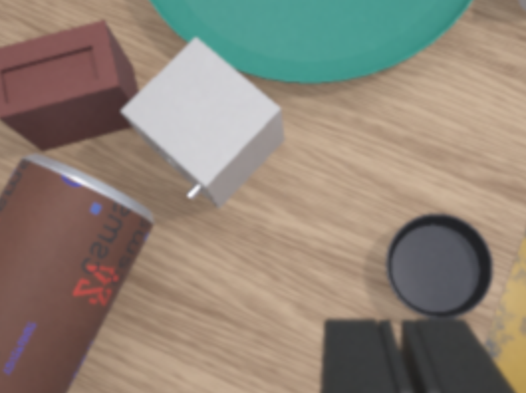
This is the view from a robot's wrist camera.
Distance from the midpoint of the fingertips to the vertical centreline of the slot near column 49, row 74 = 20.5 centimetres
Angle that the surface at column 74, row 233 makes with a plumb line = 61 deg
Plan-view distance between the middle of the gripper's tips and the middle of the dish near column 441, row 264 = 7.3 centimetres
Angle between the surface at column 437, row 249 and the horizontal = 0 deg
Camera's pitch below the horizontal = 75 deg
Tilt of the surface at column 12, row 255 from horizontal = 2 deg
